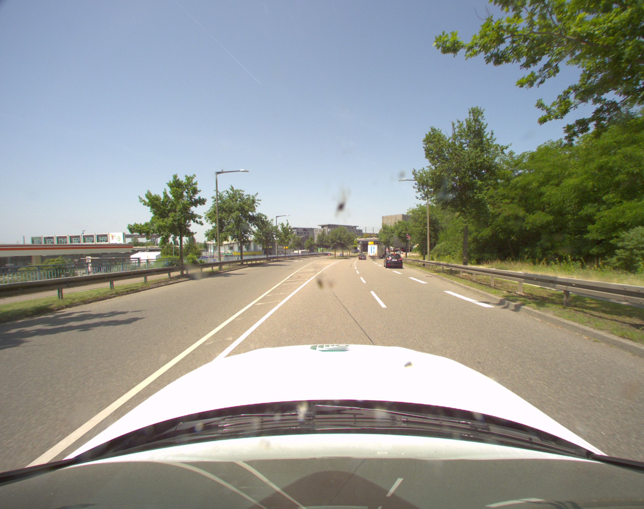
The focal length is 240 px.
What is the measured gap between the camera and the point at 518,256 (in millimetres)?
22018

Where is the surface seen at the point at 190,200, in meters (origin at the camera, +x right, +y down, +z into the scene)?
(-8.92, -3.43, 15.85)

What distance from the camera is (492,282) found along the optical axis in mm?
9981

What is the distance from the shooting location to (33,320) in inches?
226

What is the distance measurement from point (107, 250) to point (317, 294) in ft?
76.7

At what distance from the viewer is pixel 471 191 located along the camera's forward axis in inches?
553

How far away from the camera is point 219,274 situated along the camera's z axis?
18688 mm

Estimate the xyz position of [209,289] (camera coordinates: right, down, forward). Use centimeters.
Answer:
(-527, 161, 1089)

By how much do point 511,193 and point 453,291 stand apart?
15084mm

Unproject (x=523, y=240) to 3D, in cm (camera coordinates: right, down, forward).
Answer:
(2008, -127, 2457)

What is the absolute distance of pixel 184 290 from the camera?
10.4 meters

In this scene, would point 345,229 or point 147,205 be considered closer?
point 147,205

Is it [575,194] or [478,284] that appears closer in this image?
[478,284]

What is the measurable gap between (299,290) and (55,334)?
22.4 feet

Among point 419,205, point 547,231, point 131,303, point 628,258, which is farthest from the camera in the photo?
point 419,205

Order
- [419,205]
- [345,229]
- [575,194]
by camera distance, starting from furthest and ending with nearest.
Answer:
[345,229] → [419,205] → [575,194]

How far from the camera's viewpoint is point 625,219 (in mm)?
12196

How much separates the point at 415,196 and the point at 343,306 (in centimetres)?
1130

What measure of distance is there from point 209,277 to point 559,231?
26.0m

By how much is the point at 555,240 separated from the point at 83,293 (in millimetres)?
27418

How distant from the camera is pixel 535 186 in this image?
17.1 metres

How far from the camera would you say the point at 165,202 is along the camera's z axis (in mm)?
15147
